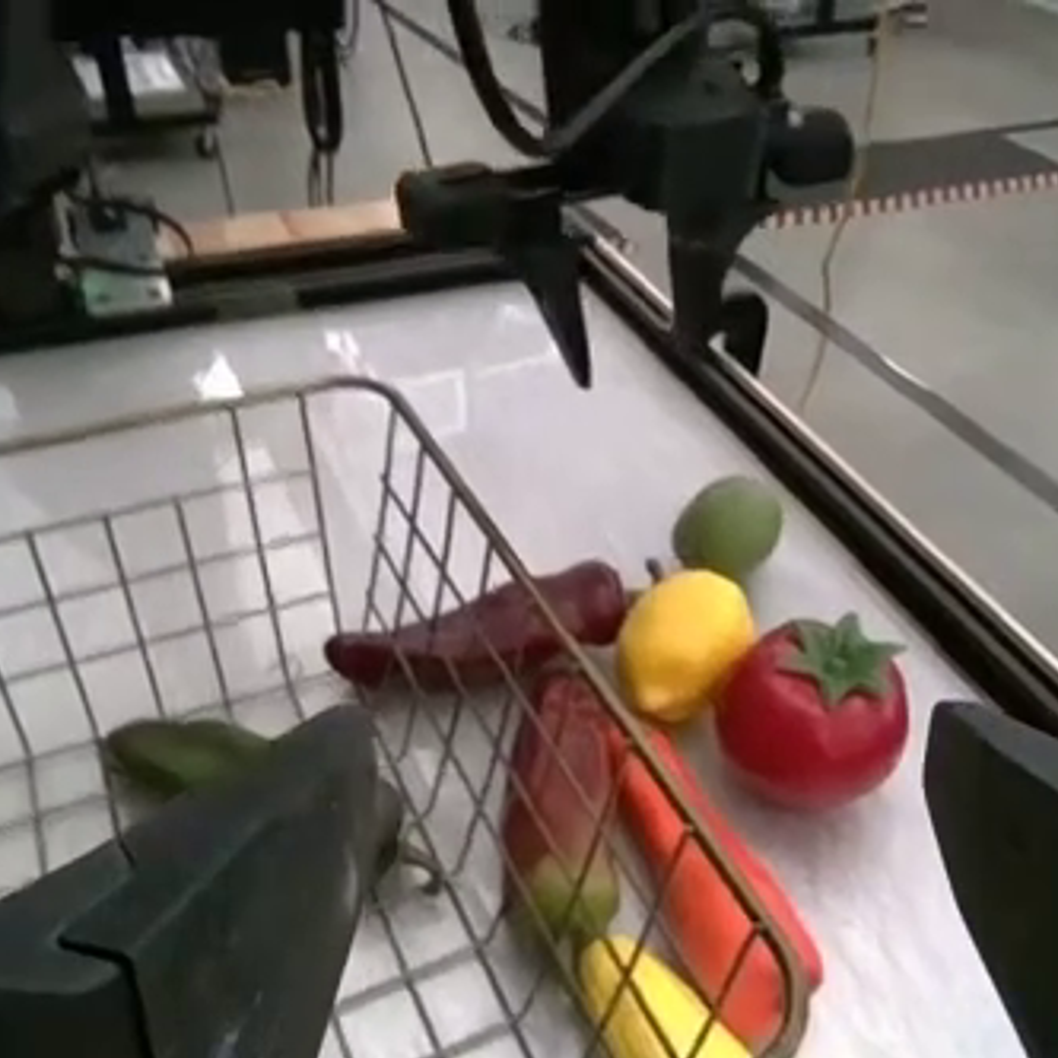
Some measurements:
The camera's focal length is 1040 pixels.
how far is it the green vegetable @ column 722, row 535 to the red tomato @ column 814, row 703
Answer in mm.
Estimated: 146 mm.
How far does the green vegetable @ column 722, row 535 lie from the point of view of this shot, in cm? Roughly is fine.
The green vegetable @ column 722, row 535 sits about 49 cm away.
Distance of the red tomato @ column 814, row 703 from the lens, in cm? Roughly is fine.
It's roughly 36 cm from the lens.
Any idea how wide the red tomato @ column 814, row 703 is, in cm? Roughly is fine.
Maybe 7 cm.
